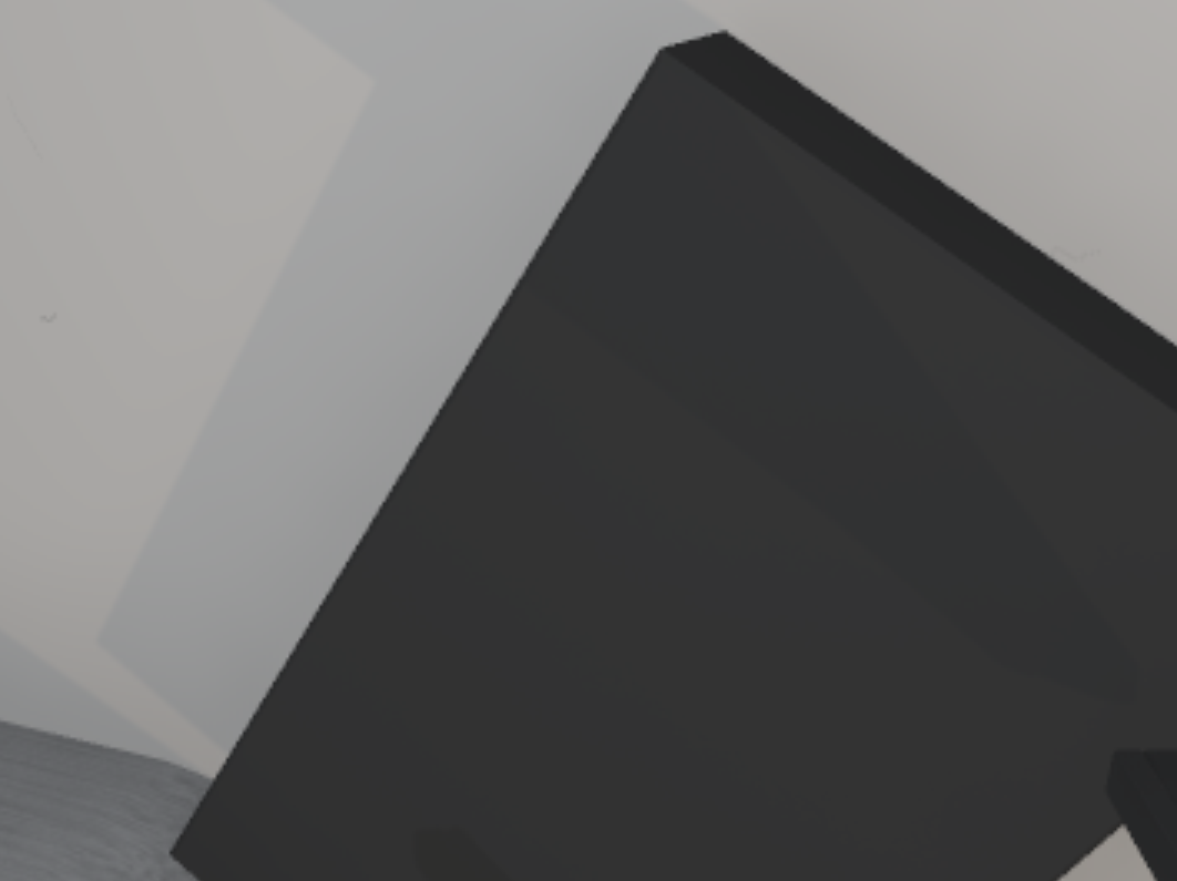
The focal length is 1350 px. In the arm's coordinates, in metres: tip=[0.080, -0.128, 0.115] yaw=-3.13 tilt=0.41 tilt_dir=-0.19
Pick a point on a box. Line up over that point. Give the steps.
Box: pixel (759, 633)
Going straight down, the gripper lands at: (624, 619)
Offset right in the picture: about 0.014 m
Offset up in the picture: about 0.001 m
Picture right, in the arm's axes = (cos(yaw), sin(yaw)) = (cos(-3.13), sin(-3.13)) = (-1.000, -0.012)
Picture up, in the arm's axes = (-sin(yaw), cos(yaw)) = (0.012, -1.000)
Move = offset right * picture right + offset up * picture up = 0.014 * (-1.000, -0.012) + 0.001 * (0.012, -1.000) = (-0.014, -0.001) m
Goal = tip + move = (0.080, -0.128) + (-0.014, -0.001) = (0.066, -0.129) m
Distance to move = sqrt((-0.014)^2 + (-0.001)^2) = 0.014 m
Lined up to begin with (within 0.02 m)? 0.014 < 0.02, so yes
